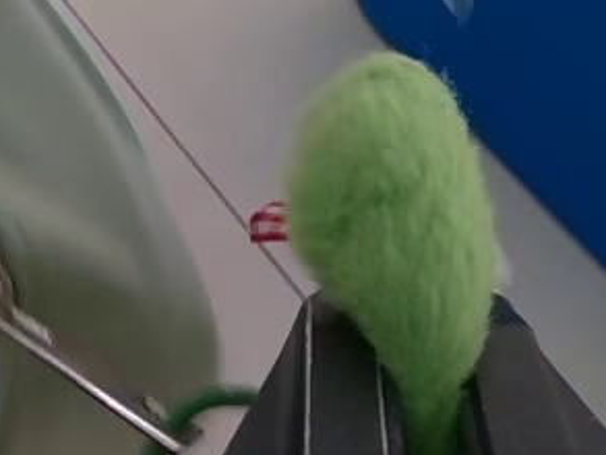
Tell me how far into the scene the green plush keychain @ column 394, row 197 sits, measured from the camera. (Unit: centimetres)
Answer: Close to 7.1cm.
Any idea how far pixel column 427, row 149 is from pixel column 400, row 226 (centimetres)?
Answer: Somewhere around 0.8cm.
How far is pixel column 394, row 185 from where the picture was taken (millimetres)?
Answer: It's about 72mm away.
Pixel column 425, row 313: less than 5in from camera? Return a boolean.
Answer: True
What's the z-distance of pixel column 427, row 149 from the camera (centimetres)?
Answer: 7.3cm from the camera.
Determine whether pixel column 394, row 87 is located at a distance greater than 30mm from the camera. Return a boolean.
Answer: True
